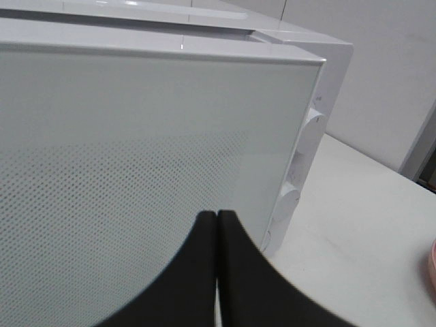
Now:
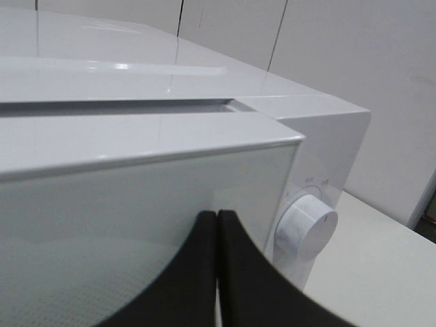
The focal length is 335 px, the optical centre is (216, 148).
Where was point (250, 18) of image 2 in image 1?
out of view
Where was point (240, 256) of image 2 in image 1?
on the gripper
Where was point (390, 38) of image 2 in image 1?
out of view
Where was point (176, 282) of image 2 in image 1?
on the gripper
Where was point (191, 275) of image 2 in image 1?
on the gripper
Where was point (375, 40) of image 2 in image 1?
out of view
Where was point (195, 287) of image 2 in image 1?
on the gripper
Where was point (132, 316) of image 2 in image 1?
on the gripper
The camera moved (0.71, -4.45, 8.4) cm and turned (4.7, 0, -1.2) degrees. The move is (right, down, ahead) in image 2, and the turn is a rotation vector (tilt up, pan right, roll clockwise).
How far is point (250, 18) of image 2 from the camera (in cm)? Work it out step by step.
Same point in image 1: out of view, so can't triangulate
Depth by eye ≈ 79.4 cm
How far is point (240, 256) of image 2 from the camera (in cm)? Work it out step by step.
Same point in image 1: it moves with the camera, so can't triangulate
Depth by eye ≈ 8.6 cm
